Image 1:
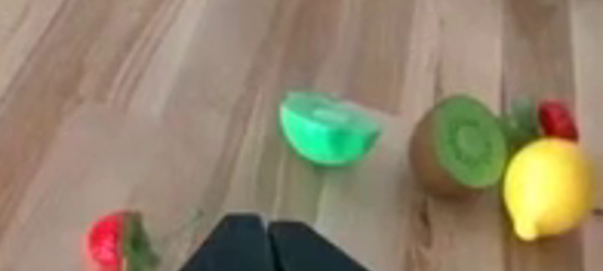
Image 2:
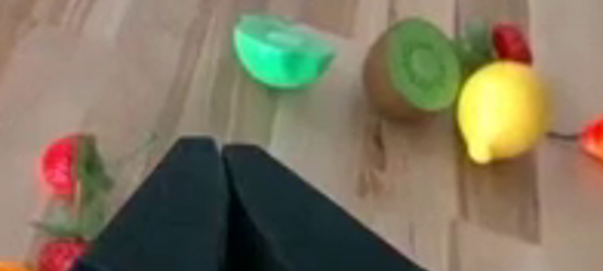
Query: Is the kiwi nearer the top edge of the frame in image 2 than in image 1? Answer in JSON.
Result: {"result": "yes"}
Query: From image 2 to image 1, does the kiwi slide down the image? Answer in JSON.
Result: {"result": "yes"}
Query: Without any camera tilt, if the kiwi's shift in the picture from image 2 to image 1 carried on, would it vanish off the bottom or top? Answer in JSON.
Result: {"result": "bottom"}
